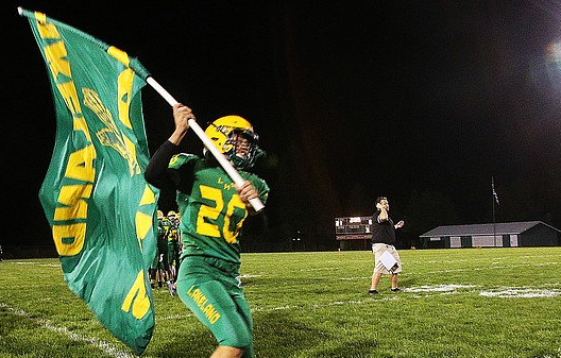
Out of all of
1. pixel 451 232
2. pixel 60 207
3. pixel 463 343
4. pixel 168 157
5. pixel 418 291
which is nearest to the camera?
pixel 168 157

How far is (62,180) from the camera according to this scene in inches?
180

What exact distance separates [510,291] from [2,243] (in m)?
75.1

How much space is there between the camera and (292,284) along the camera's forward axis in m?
15.5

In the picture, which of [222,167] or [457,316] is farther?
[457,316]

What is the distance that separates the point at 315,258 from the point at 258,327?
2675 centimetres

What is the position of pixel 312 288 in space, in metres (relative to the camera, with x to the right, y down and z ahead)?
(0.76, 2.90, 14.26)

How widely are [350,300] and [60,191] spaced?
8136mm

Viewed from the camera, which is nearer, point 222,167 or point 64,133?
point 222,167

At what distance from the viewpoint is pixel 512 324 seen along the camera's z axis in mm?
8224

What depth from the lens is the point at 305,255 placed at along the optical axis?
42.5 meters

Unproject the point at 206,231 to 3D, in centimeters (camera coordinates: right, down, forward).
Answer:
(-56, 39, 394)

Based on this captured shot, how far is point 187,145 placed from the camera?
473 cm

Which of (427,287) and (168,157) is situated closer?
(168,157)

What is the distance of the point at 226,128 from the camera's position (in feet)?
14.0

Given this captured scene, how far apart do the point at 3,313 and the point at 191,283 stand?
7485mm

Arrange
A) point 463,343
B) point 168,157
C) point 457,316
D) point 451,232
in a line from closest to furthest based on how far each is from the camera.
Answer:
point 168,157
point 463,343
point 457,316
point 451,232

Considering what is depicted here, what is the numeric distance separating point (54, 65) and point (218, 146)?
1801mm

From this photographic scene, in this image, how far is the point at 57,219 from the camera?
4476 mm

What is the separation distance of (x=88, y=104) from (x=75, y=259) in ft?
4.57

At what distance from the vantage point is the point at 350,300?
11526 mm

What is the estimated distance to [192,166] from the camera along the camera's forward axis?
4.01 metres

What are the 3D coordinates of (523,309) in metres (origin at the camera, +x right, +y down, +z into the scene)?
(3.91, 2.24, 9.75)
